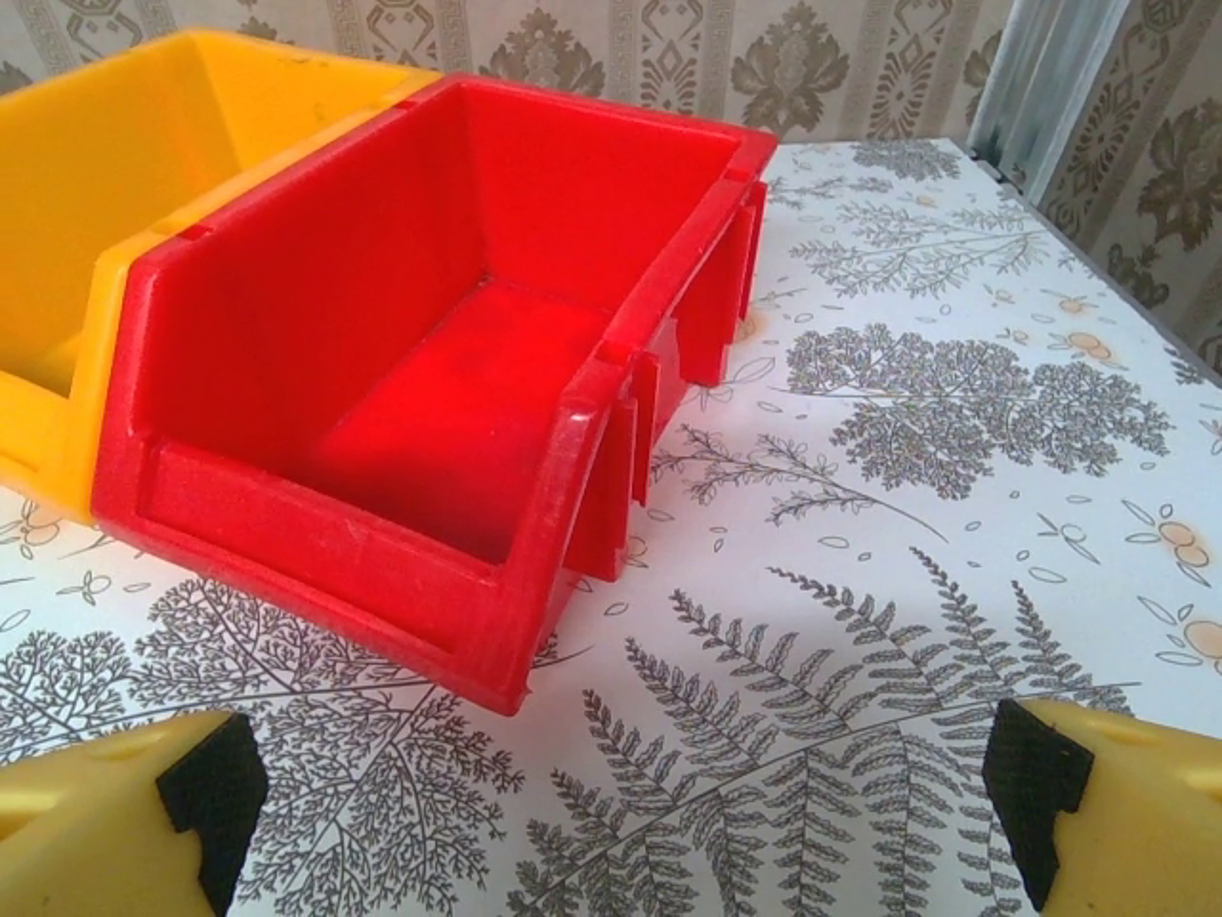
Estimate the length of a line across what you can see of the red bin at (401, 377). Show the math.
Actual span: about 12.5 cm
Edge pixels: (199, 222), (656, 434)
Span in pixels = sqrt((656 - 199)^2 + (434 - 222)^2) = 504 px
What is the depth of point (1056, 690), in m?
0.19
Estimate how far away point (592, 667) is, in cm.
18.9
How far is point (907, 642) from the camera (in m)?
0.20
